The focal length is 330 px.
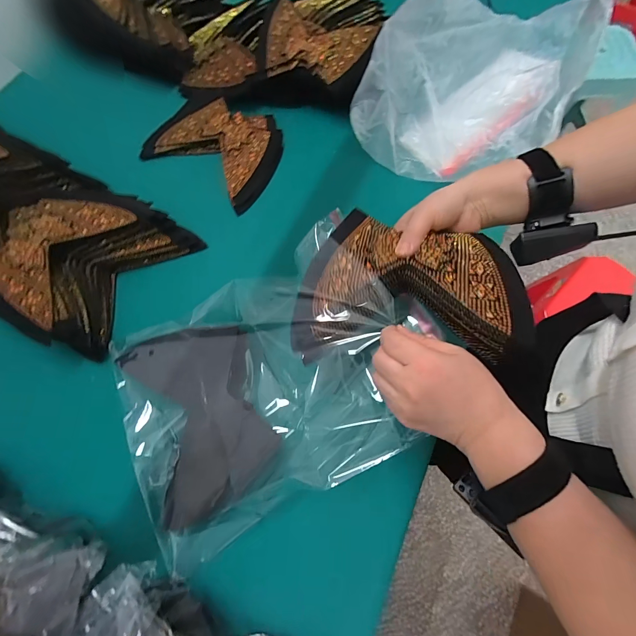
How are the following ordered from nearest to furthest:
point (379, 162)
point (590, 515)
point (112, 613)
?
point (590, 515), point (112, 613), point (379, 162)

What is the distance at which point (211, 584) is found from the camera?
344 mm

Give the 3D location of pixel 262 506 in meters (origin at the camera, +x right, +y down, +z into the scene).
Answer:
(-0.061, 0.207, 0.358)

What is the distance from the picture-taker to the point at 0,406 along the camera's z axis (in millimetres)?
575

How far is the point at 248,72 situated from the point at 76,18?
26.6cm

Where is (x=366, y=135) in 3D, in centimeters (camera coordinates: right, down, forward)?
(7.5, -28.1, 50.4)

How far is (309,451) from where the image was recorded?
36.2 cm

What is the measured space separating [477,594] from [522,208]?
1138mm

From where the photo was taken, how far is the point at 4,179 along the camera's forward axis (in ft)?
1.448

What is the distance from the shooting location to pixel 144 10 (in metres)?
0.563

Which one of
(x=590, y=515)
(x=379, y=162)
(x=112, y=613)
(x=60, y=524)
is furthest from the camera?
(x=379, y=162)

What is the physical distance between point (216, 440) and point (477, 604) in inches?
41.30

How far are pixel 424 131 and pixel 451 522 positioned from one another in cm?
107.1

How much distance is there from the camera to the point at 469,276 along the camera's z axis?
0.989ft

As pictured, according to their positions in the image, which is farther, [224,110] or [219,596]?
[224,110]

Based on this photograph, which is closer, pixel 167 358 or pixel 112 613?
pixel 112 613

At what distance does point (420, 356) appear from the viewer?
0.818 feet

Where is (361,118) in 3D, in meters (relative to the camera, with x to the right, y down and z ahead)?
(0.067, -0.306, 0.501)

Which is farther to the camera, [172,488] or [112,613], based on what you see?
[172,488]

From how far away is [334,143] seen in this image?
0.541 metres

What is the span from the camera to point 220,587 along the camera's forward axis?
0.342m

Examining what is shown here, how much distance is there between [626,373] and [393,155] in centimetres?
43.0

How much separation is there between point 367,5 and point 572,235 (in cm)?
54.5
